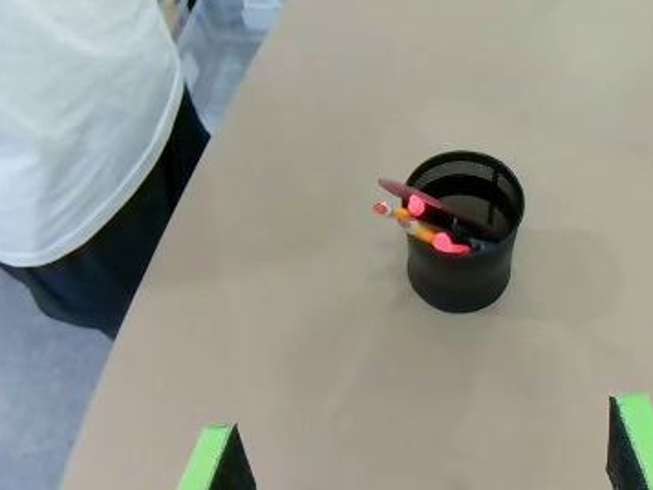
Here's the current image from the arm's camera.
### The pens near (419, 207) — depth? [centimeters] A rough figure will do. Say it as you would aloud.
forty-three centimetres

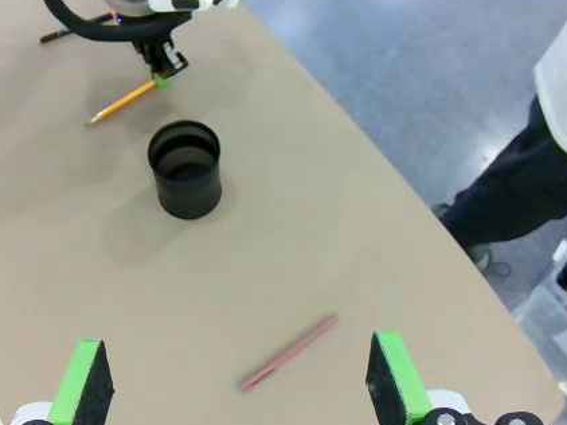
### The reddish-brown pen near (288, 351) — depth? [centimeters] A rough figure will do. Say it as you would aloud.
fifty-four centimetres

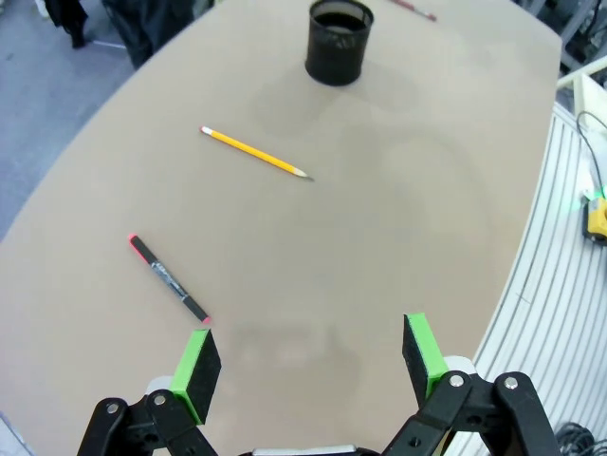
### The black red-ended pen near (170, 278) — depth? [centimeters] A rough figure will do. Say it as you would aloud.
thirty-five centimetres

